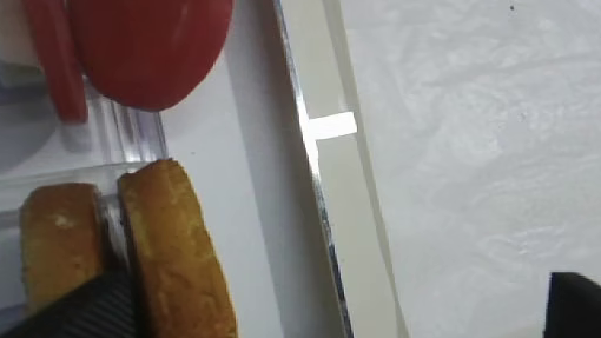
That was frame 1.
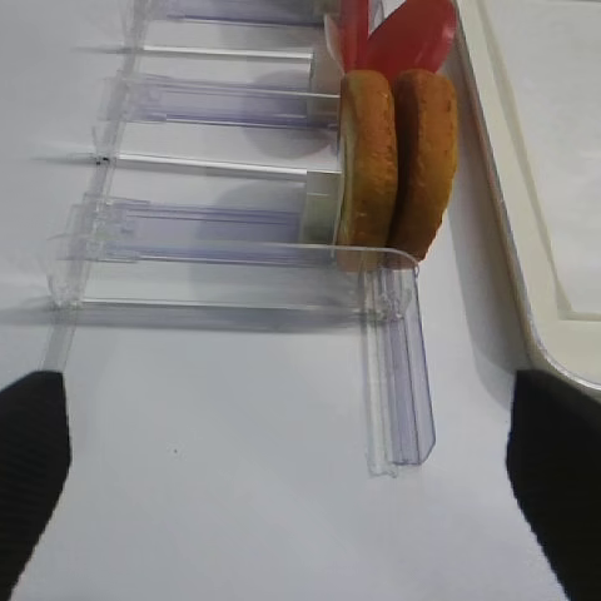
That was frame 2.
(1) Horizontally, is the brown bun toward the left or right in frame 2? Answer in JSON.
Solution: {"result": "right"}
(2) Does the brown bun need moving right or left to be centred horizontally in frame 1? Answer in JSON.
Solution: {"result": "right"}
